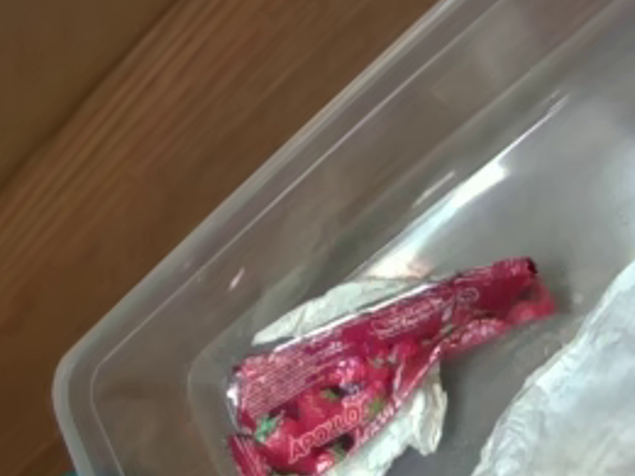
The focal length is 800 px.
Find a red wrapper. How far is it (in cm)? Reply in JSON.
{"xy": [321, 389], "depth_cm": 31.5}
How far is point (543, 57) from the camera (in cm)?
31.4
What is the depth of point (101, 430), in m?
0.314
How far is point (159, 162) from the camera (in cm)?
43.1
